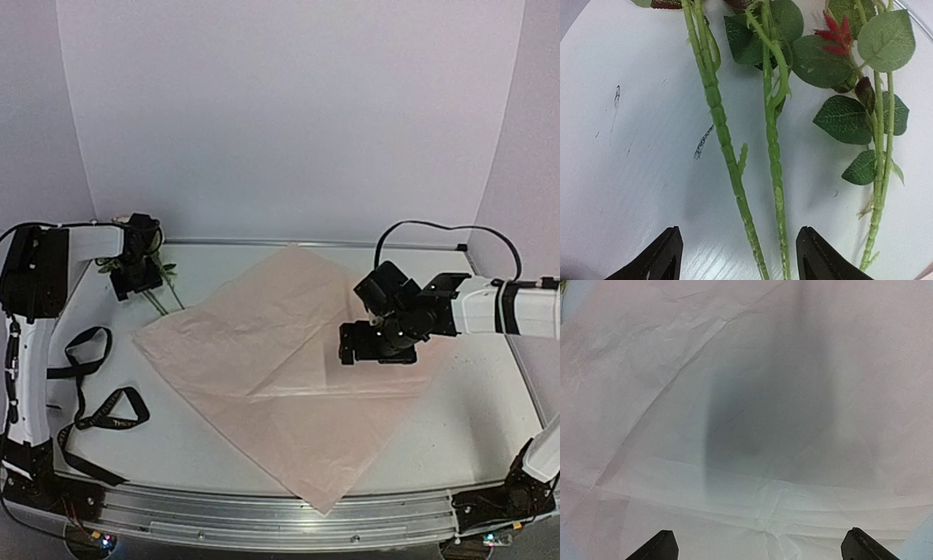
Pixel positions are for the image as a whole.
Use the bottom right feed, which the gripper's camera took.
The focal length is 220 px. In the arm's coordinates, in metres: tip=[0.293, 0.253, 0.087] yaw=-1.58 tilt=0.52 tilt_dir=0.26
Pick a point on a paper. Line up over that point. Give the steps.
Paper: at (751, 420)
Spot straight below the gripper: (778, 497)
Gap right in the picture ≈ -0.023 m
Gap up in the picture ≈ 0.067 m
Picture right, in the arm's axes = (cos(yaw), sin(yaw)) = (cos(-1.58), sin(-1.58)) = (-0.009, -1.000)
Picture up, in the arm's axes = (-sin(yaw), cos(yaw)) = (1.000, -0.009)
Move = gap right × picture right + gap up × picture up = -0.023 × (-0.009, -1.000) + 0.067 × (1.000, -0.009) = (0.067, 0.022) m
New position = tip + move = (0.293, 0.253) + (0.067, 0.022) = (0.360, 0.275) m
Length of the move = √(0.067² + 0.022²) = 0.071 m
Lined up already (within 0.02 m)? 0.071 ≥ 0.02, so no
